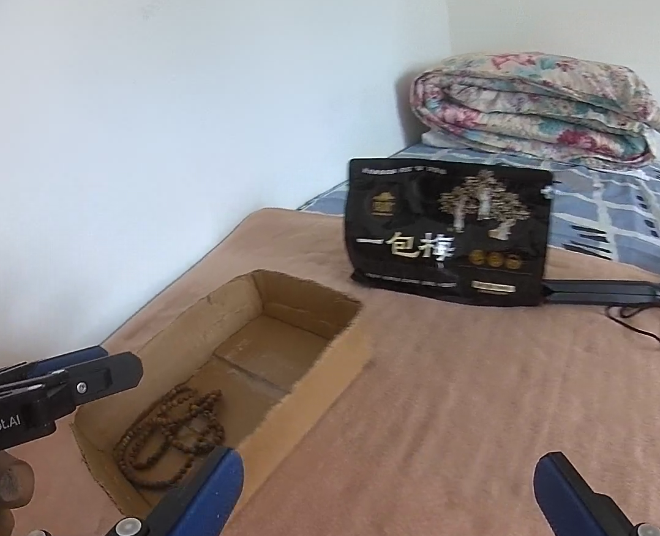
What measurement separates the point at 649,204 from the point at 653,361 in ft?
1.96

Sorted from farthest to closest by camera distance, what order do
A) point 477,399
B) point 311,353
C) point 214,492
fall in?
point 311,353
point 477,399
point 214,492

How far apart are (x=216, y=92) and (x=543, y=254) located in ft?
1.85

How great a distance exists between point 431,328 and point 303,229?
32.3 cm

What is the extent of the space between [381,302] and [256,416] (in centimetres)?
19.6

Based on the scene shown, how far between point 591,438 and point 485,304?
0.20 meters

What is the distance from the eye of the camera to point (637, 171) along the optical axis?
803 millimetres

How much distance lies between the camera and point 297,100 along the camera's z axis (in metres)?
0.75

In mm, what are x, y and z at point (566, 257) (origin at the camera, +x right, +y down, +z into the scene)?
(315, -26, 438)

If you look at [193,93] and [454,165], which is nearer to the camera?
[454,165]

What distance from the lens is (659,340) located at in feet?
0.91

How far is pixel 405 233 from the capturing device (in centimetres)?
42.2

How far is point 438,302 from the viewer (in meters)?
0.41

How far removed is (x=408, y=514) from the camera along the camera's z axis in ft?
0.69

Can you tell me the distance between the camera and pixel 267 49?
2.135 ft

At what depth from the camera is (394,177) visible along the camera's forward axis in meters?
0.42

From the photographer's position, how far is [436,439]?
26.1 centimetres

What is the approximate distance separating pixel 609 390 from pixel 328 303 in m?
0.28

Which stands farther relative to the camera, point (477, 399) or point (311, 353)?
point (311, 353)

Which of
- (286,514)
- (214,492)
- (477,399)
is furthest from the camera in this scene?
(477,399)

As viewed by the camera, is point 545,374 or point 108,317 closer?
point 545,374

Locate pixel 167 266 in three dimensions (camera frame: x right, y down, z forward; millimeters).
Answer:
(-265, -12, 577)

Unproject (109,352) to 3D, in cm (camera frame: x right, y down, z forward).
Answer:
(-30.8, 9.8, 44.6)
